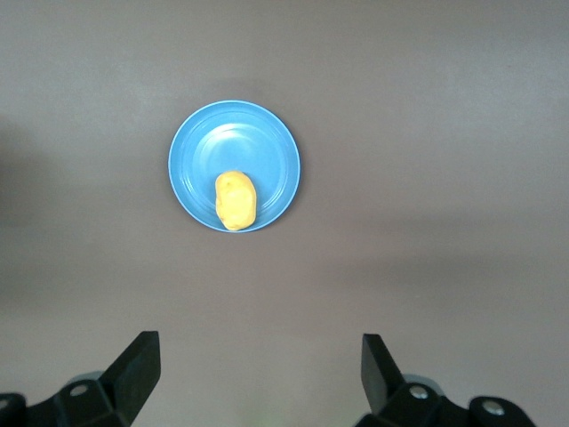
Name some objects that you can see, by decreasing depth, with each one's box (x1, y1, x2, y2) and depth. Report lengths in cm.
- blue plate: [169, 101, 301, 232], 53.1 cm
- yellow potato: [215, 171, 257, 230], 49.7 cm

